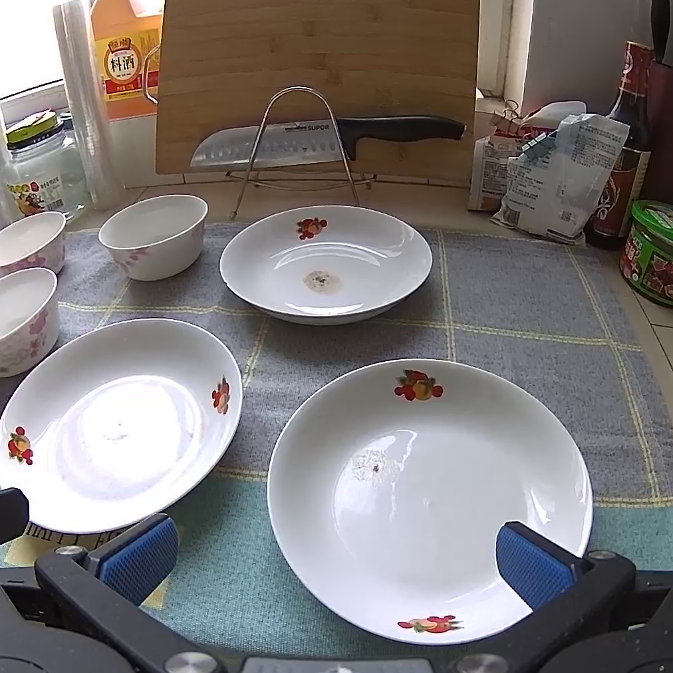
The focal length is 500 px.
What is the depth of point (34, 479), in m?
0.279
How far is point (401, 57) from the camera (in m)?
0.415
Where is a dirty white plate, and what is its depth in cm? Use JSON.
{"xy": [397, 475], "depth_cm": 29.0}
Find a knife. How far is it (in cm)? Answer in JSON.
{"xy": [308, 141], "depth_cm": 45.9}
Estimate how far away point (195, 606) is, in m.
0.242
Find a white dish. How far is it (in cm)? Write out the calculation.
Location: (308, 265)
Endpoints: (220, 265), (431, 265)
Apparent span = 431 − 220 = 211 px
Physical span ≈ 17.7 cm
Distance from the camera = focal length × physical span ÷ apparent span = 500 × 17.7 ÷ 211 = 41.9 cm
